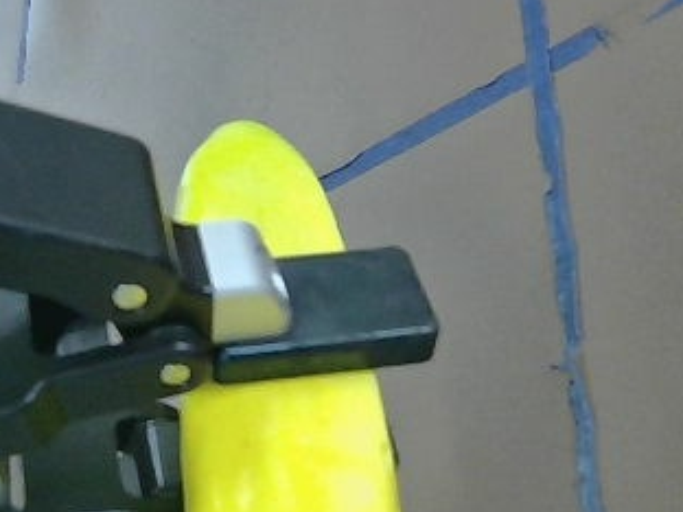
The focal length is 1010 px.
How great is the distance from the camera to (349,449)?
153 millimetres

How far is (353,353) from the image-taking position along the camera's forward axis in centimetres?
15.4

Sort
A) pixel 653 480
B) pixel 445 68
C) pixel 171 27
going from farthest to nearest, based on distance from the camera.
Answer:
pixel 171 27 > pixel 445 68 > pixel 653 480

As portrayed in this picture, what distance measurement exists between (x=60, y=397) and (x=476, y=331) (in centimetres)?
22.5

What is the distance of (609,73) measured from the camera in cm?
34.5

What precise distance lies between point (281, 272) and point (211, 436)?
0.03 m

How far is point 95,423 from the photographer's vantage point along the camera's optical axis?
7.03 inches

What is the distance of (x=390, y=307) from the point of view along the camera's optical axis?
0.517 feet

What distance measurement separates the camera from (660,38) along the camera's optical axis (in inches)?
13.19

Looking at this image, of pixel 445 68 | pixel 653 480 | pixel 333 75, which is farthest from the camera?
pixel 333 75

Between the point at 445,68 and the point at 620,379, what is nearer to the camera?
the point at 620,379

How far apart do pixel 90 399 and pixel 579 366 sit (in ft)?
0.68

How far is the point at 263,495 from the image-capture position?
0.490ft

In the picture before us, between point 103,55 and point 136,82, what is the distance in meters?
0.05

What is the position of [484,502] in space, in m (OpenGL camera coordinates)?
(0.046, -0.080, -0.329)

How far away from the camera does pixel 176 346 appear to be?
0.474 feet

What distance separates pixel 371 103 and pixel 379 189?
0.04 meters

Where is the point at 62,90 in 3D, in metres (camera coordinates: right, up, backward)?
(-0.179, 0.106, -0.647)

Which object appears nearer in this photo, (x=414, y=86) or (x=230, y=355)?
(x=230, y=355)

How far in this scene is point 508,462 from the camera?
328mm

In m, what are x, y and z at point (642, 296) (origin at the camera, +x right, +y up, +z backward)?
(0.089, -0.013, -0.312)

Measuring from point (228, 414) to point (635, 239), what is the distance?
0.649 feet

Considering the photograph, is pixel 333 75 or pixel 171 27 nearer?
pixel 333 75
